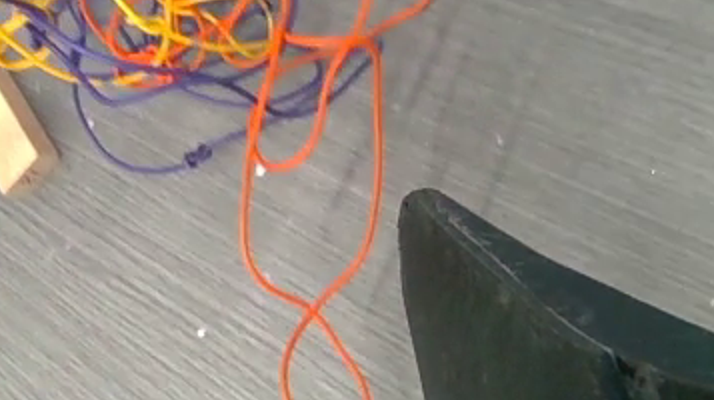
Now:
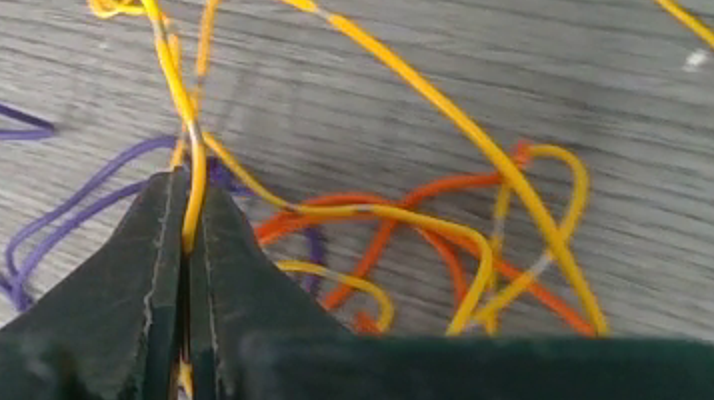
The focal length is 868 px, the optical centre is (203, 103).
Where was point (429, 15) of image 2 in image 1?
[677, 2]
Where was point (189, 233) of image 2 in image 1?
on the gripper
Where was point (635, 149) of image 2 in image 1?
out of view
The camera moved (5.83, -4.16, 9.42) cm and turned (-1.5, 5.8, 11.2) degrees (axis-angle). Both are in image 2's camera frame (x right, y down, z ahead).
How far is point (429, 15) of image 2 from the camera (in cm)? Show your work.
Same point in image 1: (677, 2)
Lens distortion: small
Without the rotation = (677, 2) rotated by (1.5, -5.8, -11.2) degrees = (542, -94)
Disparity in x = 542 - 429 = 113 px
Pixels from centre = 542 - 203 = 339 px
Depth = (focal length * move right - pixels from centre * move ahead) / disparity = (868 * 5.83 - 339 * 9.42) / 113 = (5060.44 - 3193.38) / 113 = 1867.06 / 113 = 16.5 cm
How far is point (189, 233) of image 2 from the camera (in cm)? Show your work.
Same point in image 1: it moves with the camera, so can't triangulate
Estimated depth ≈ 11.7 cm
